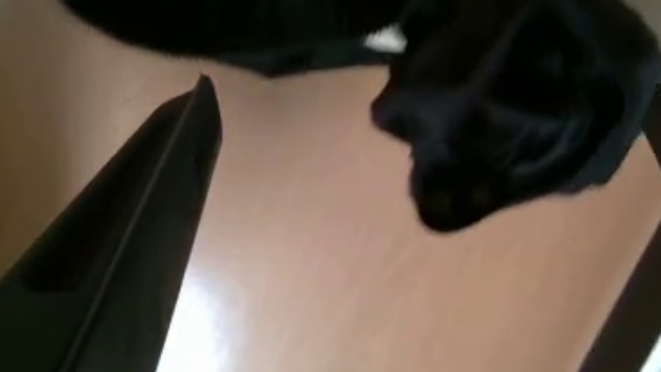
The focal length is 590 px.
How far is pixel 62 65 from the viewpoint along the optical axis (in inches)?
24.74

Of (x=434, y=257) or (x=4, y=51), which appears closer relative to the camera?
(x=4, y=51)

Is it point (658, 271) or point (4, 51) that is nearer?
point (4, 51)

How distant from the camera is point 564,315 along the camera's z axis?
2.503 ft

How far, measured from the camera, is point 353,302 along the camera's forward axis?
730mm

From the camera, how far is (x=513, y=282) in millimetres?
743

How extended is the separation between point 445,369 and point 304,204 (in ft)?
0.947

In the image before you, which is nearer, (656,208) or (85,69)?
(85,69)

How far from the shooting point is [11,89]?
0.631 m

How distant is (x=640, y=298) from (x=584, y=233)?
0.127 m

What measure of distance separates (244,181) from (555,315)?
0.437 metres

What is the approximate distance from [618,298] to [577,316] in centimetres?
6.2

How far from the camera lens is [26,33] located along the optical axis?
61.6cm

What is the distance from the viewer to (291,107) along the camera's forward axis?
2.163ft

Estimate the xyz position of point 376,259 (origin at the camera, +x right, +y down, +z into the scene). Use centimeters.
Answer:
(5.7, 8.7, 71.7)

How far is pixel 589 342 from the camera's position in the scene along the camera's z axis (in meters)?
0.778

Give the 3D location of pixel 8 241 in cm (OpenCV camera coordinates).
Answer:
(-34.5, 5.7, 67.3)

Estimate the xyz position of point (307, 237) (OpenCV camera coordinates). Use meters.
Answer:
(-0.024, 0.059, 0.702)

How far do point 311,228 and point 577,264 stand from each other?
1.143ft

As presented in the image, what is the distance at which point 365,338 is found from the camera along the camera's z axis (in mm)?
744
